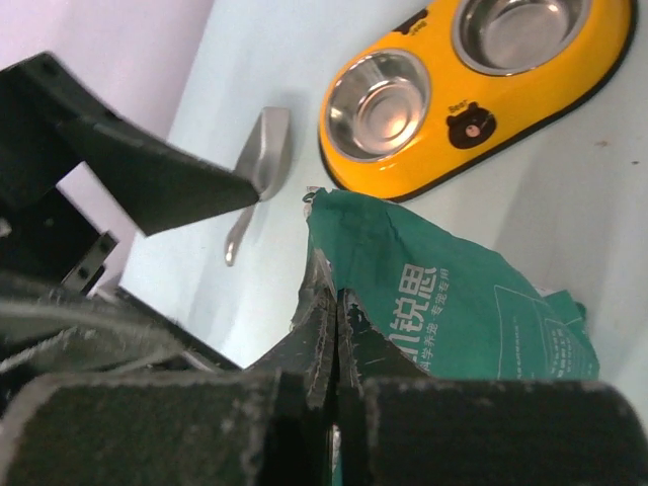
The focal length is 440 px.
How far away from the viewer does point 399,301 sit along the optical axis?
16.3 centimetres

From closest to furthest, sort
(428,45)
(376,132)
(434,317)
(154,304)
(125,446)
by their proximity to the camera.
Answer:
(125,446) < (434,317) < (428,45) < (376,132) < (154,304)

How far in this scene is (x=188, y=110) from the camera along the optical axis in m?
0.783

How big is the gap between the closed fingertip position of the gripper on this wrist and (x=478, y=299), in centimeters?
6.6

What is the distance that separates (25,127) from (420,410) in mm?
233

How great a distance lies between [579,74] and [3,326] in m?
0.483

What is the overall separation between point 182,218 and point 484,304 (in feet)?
0.511

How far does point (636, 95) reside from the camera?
1.323 ft

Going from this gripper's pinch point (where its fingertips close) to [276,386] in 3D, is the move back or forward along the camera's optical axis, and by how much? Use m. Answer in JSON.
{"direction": "back", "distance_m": 0.115}

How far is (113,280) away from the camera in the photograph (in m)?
0.836

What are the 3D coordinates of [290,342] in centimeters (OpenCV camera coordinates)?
(-0.7, 2.1, 9.4)

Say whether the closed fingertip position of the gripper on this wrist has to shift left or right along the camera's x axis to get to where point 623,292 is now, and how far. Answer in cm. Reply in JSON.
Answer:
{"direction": "right", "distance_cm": 26.9}

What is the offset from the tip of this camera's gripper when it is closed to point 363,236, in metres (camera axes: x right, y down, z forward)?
(0.010, -0.020, 0.008)

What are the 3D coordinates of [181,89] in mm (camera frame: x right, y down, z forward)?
(-275, -297, 851)

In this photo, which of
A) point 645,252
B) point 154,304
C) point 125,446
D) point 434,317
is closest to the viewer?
point 125,446

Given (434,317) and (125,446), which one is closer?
(125,446)

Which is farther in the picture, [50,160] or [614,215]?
[614,215]

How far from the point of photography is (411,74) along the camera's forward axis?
50.1cm

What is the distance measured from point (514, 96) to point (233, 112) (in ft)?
1.472

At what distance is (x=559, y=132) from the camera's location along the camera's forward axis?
437 millimetres

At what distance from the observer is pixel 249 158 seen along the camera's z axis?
0.640m

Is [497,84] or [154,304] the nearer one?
[497,84]

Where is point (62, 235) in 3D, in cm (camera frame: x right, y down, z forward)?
(-13.0, -0.4, 21.9)

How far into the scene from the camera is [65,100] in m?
0.204

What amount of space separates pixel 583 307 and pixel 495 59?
0.282 meters

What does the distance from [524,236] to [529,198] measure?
0.040 meters

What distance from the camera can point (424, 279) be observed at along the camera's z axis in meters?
0.167
